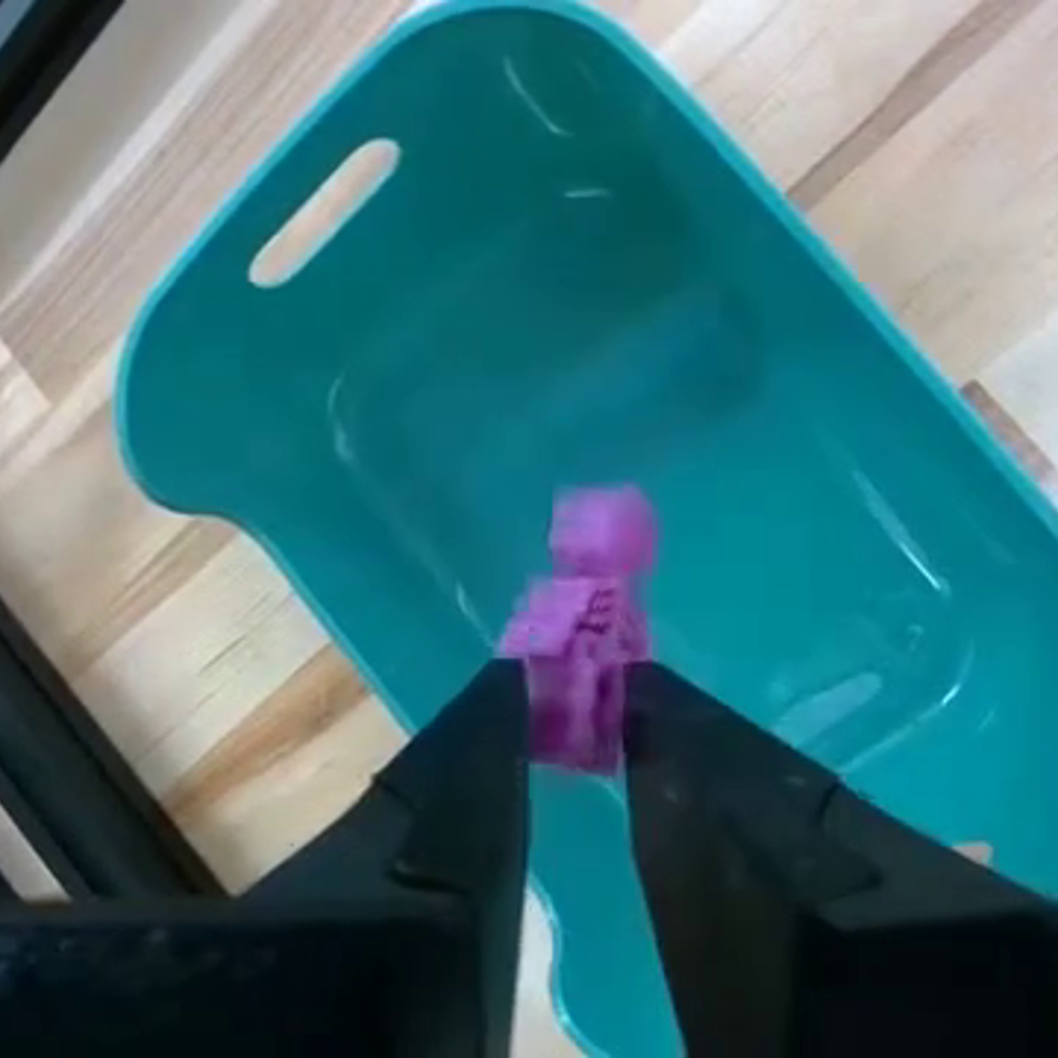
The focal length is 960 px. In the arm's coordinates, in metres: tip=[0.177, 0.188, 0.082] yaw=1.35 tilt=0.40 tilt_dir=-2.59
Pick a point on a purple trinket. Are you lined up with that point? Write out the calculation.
Purple trinket: pixel (577, 624)
Going straight down, the gripper lands at: (578, 703)
Error right in the image ≈ 0.001 m
Error up in the image ≈ 0.010 m
Image right, in the arm's axes = (cos(yaw), sin(yaw)) = (cos(1.35), sin(1.35)) = (0.219, 0.976)
Image up, in the arm's axes = (-sin(yaw), cos(yaw)) = (-0.976, 0.219)
Move = error right * image right + error up * image up = 0.001 * (0.219, 0.976) + 0.010 * (-0.976, 0.219) = (-0.010, 0.003) m
Goal = tip + move = (0.177, 0.188) + (-0.010, 0.003) = (0.167, 0.191) m
Length of the move = sqrt((-0.010)^2 + 0.003^2) = 0.010 m
Lined up (within 0.02 m)? 0.010 < 0.02, so yes
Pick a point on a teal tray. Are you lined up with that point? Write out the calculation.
Teal tray: pixel (421, 324)
Going straight down, the gripper lands at: (578, 703)
Error right in the image ≈ -0.049 m
Error up in the image ≈ 0.058 m
Image right, in the arm's axes = (cos(yaw), sin(yaw)) = (cos(1.35), sin(1.35)) = (0.219, 0.976)
Image up, in the arm's axes = (-sin(yaw), cos(yaw)) = (-0.976, 0.219)
Move = error right * image right + error up * image up = -0.049 * (0.219, 0.976) + 0.058 * (-0.976, 0.219) = (-0.067, -0.035) m
Goal = tip + move = (0.177, 0.188) + (-0.067, -0.035) = (0.110, 0.153) m
Length of the move = sqrt((-0.067)^2 + (-0.035)^2) = 0.076 m
Lined up (within 0.02 m)? 0.076 >= 0.02, so no
